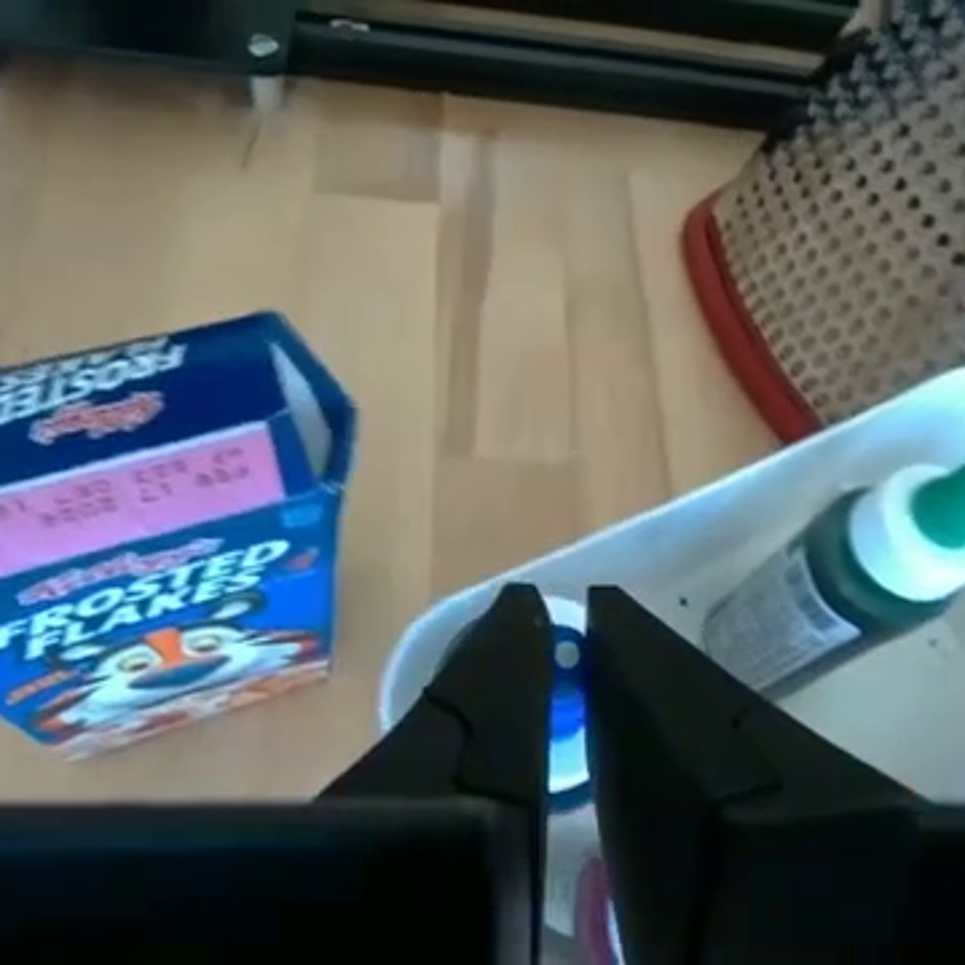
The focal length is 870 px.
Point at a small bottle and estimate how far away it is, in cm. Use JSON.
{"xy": [893, 550], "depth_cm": 18.7}
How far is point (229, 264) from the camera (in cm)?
30.6
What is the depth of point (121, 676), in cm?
18.8
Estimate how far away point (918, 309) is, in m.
0.257
